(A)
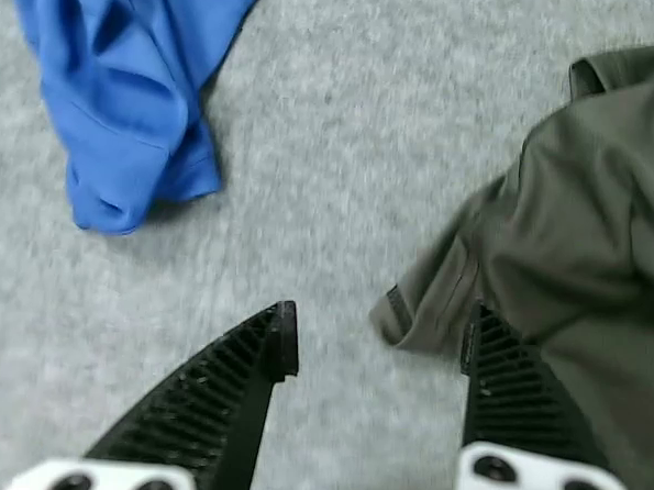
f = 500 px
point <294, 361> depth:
12.7 cm.
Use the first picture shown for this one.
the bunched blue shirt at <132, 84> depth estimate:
24.2 cm.
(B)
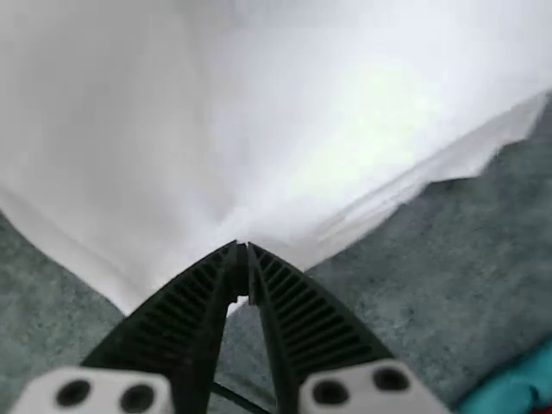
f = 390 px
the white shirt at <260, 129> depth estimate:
13.1 cm.
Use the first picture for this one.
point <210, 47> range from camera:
26.5 cm.
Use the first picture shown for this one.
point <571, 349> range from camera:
23.7 cm.
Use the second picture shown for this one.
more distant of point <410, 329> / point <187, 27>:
Point <410, 329>.
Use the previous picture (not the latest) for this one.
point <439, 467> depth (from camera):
24.5 cm.
